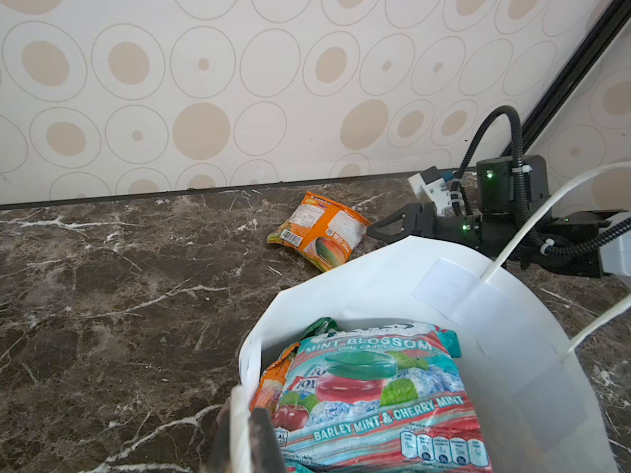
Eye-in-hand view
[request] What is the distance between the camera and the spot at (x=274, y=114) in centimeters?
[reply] It's about 62.7 cm away.
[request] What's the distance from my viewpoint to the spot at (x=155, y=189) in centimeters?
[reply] About 61.7 cm from the camera.
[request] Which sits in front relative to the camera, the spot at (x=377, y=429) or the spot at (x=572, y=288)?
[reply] Pretty sure it's the spot at (x=377, y=429).
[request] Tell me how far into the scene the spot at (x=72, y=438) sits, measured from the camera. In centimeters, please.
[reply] It's roughly 32.4 cm from the lens.
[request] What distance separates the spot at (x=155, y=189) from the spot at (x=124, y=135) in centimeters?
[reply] Close to 11.9 cm.
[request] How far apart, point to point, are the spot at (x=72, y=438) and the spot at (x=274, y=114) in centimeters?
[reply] 54.4 cm
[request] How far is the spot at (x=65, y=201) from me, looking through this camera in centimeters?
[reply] The spot at (x=65, y=201) sits about 53.2 cm away.
